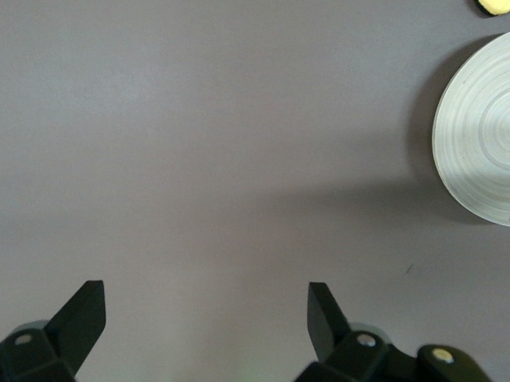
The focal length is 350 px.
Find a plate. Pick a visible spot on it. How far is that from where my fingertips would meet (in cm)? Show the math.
Where the fingertips would meet: at (206, 302), depth ~ 16.4 cm
Plate: at (471, 125), depth ~ 51.4 cm
Ahead = object depth - fingertip depth = 51.4 - 16.4 = 35.0 cm
Right of the fingertips ~ 37.6 cm
Down from the fingertips ~ -13.2 cm
Total distance = sqrt(ahead**2 + right**2 + down**2) = sqrt(35.0**2 + 37.6**2 + (-13.2)**2) = 53.0 cm
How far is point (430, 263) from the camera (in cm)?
58.6
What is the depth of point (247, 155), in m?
0.559
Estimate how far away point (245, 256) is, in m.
0.592
